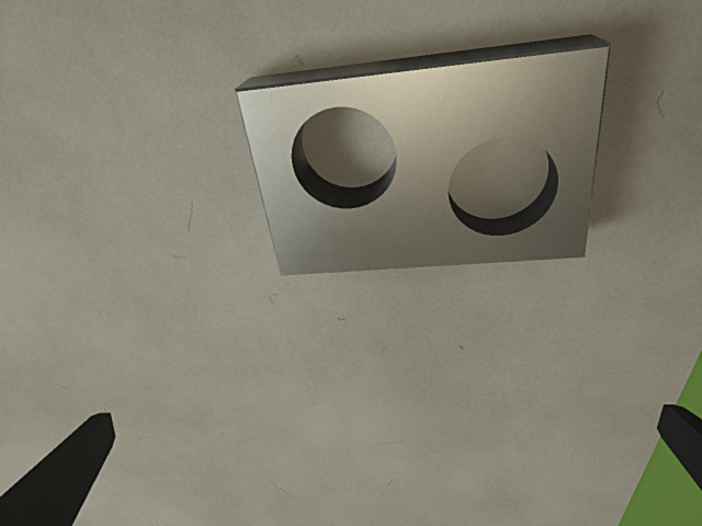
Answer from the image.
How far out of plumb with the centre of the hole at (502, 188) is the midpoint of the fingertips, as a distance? 4.2 cm
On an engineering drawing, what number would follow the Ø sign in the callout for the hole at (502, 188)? 2.1 cm
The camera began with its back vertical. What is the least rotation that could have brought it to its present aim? 58°
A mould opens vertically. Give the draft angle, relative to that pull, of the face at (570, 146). 90°
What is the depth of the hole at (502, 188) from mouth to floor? 0.8 cm
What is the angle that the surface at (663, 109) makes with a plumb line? 90°
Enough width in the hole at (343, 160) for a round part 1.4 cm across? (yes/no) Yes
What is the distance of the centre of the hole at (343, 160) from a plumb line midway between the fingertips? 4.3 cm
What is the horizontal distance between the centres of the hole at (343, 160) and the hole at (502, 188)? 3.2 cm
